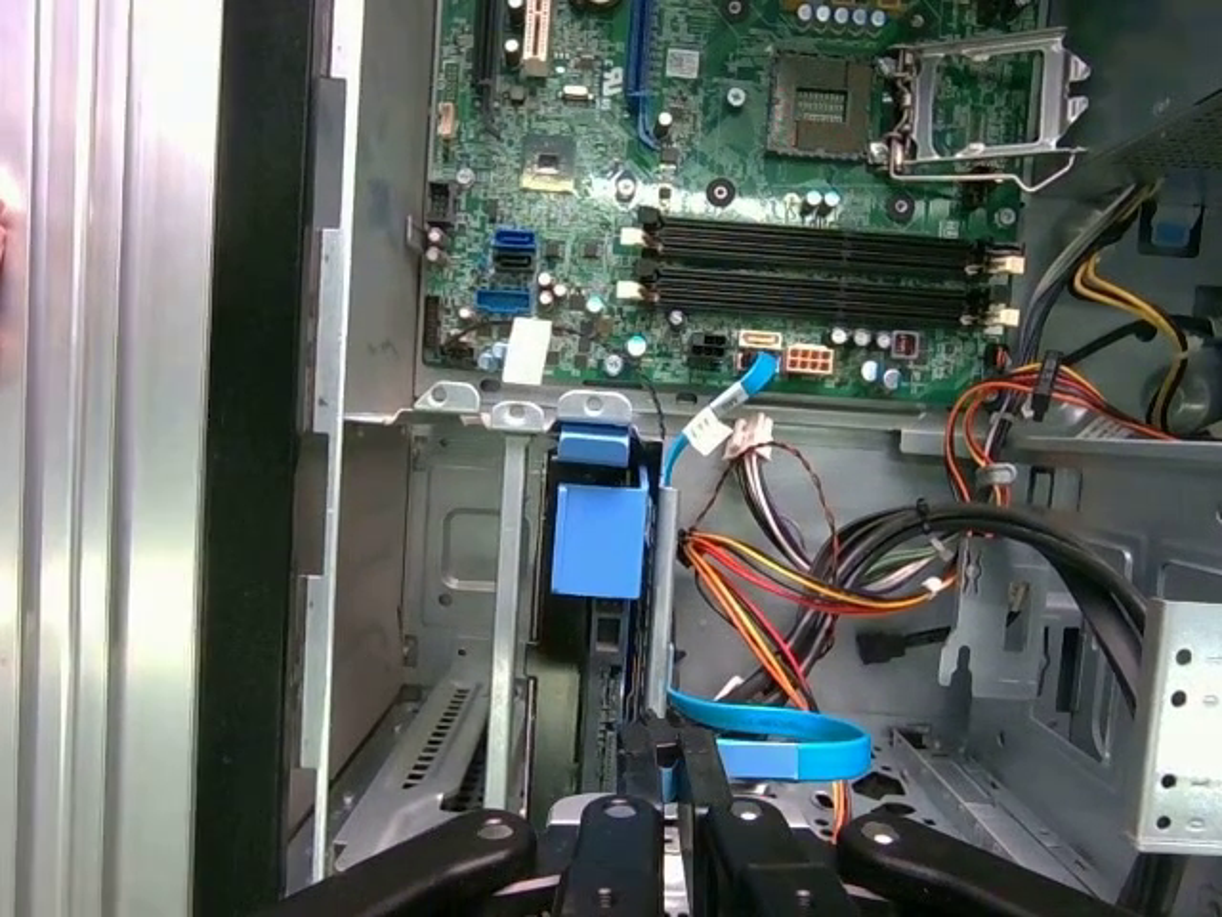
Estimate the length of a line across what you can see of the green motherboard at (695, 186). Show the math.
Physical size ≈ 24.2 cm
Opposite edges: (430, 172), (1019, 205)
Size in pixels = √((1019 − 430)² + (205 − 172)²) = 590 px
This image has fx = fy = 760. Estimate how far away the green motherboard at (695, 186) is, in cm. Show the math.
Distance = focal length × physical size / size in pixels = 760 × 24.2 / 590 = 31.2 cm
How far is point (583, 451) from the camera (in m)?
0.17
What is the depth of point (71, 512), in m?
0.33
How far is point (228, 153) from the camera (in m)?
0.15
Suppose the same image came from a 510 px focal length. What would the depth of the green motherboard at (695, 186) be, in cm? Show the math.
Distance = focal length × physical size / size in pixels = 510 × 24.2 / 590 = 20.9 cm
